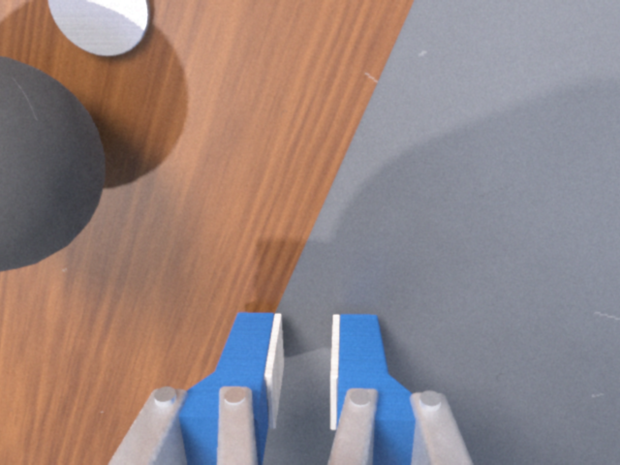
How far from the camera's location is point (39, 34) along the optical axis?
137 mm

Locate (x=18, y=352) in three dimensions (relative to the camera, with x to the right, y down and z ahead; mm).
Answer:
(-83, 34, 184)

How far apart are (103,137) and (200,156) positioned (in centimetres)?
2.2

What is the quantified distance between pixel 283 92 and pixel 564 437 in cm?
12.8

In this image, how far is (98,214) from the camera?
0.16 meters

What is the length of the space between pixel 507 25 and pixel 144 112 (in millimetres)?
80

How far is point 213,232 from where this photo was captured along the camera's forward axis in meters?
0.16

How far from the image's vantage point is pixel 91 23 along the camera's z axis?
13.2cm

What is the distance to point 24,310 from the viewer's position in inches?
6.93

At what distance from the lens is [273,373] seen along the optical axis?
149 mm

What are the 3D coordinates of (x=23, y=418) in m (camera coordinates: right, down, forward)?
(-0.088, 0.057, 0.198)

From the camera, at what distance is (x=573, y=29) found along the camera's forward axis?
12.4cm

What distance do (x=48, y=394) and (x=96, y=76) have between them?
0.336 ft

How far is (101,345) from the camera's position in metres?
0.18
